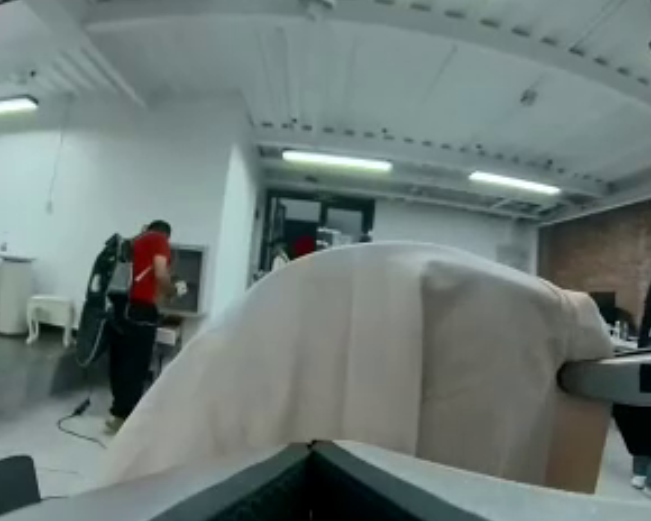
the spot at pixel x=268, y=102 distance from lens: 3.34 m
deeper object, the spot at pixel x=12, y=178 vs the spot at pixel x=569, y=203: the spot at pixel x=569, y=203
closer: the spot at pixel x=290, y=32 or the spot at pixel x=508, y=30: the spot at pixel x=508, y=30
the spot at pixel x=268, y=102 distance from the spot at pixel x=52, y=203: 2.50 m
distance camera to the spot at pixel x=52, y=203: 2.91 m
